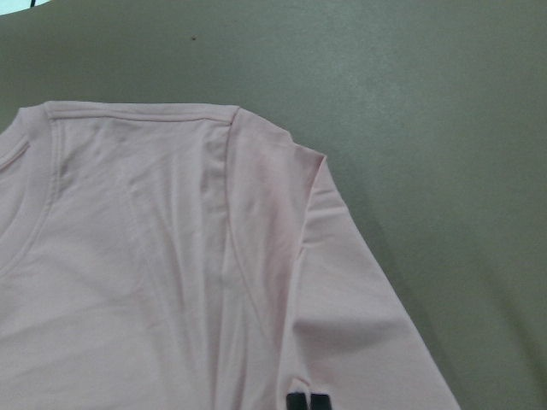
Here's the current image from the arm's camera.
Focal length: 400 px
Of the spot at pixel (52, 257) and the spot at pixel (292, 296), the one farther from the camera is the spot at pixel (52, 257).
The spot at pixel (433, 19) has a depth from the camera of 0.24 m.
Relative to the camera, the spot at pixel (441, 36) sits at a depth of 0.24 m.
